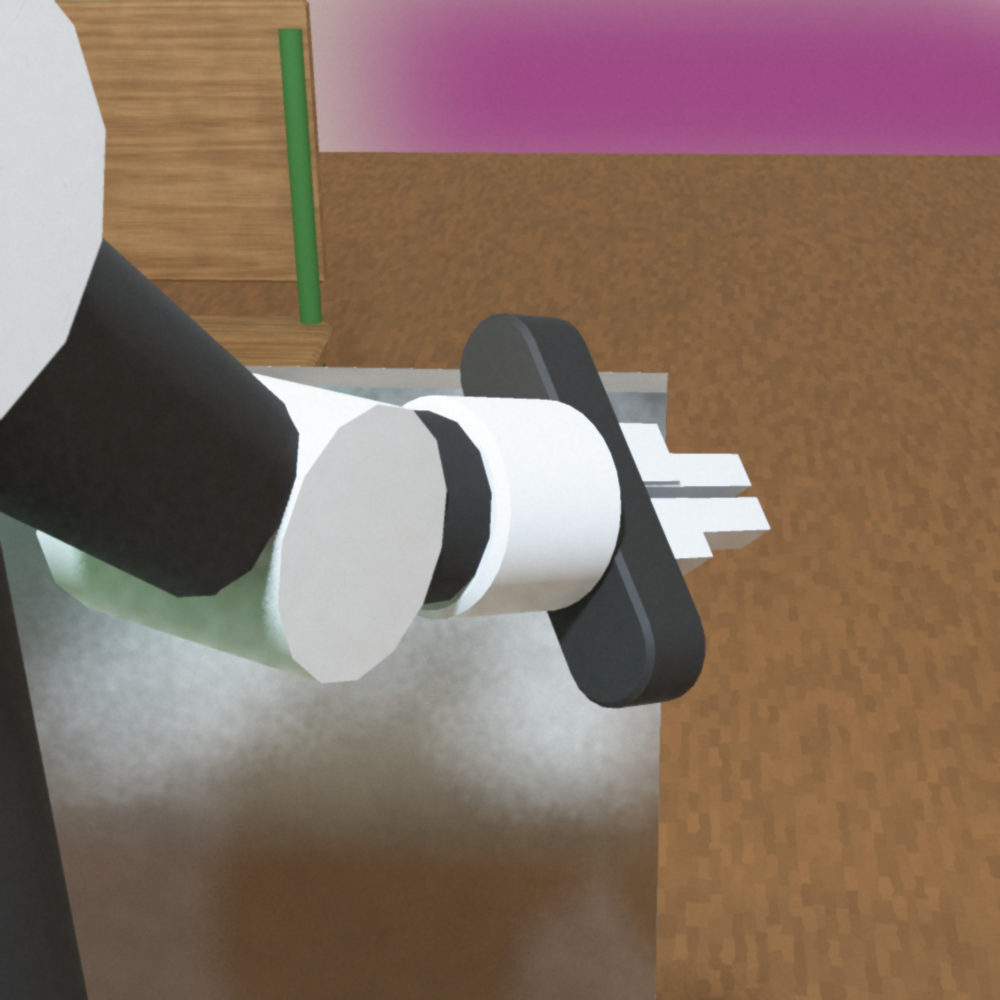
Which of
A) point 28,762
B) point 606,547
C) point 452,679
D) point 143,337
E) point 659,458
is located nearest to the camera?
point 28,762

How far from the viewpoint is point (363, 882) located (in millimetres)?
798

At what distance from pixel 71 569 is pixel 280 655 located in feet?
0.240

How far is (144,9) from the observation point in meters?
2.095

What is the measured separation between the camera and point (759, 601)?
2.516 metres

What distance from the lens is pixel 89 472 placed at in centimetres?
37.3

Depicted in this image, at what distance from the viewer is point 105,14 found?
6.897 ft

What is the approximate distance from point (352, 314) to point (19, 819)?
332.6cm

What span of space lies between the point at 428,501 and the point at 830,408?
267.7cm

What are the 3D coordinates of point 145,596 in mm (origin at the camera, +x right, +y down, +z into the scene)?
(-99, 27, 502)

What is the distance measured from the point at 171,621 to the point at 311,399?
0.074 metres

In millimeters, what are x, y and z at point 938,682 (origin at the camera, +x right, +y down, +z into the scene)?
(564, 235, 2312)

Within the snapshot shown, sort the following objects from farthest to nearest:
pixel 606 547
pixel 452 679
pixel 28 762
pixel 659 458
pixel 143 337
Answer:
pixel 452 679 → pixel 659 458 → pixel 606 547 → pixel 143 337 → pixel 28 762

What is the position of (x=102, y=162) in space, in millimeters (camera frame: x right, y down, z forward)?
(-65, -55, 293)

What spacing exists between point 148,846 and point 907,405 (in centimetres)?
250.9

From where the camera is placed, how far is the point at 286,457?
0.463m

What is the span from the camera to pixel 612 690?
59.0 cm

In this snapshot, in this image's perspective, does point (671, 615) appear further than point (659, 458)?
No

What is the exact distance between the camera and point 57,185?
286 millimetres

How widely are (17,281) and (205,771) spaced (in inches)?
20.58

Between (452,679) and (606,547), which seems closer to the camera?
(606,547)

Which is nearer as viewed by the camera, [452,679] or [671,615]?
[671,615]

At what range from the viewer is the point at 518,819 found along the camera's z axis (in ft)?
2.539
